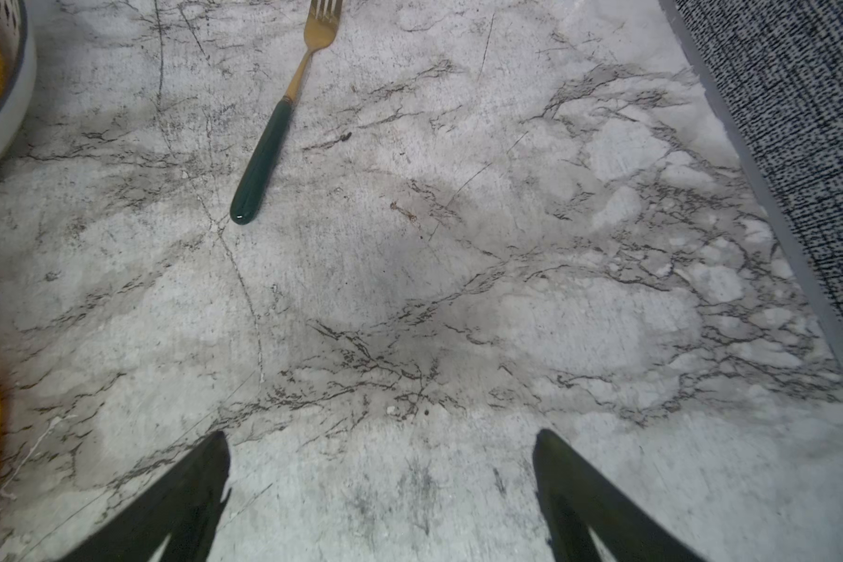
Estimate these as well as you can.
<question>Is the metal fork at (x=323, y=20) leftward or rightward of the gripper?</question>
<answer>The answer is left.</answer>
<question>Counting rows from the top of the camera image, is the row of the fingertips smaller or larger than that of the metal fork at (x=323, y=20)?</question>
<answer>The row number is larger for the fingertips.</answer>
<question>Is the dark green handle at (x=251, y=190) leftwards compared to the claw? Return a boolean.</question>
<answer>True</answer>
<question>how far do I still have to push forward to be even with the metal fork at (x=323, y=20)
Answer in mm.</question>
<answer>234 millimeters or so.</answer>
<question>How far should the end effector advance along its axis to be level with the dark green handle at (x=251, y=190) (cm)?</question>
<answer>Approx. 13.4 centimeters.</answer>
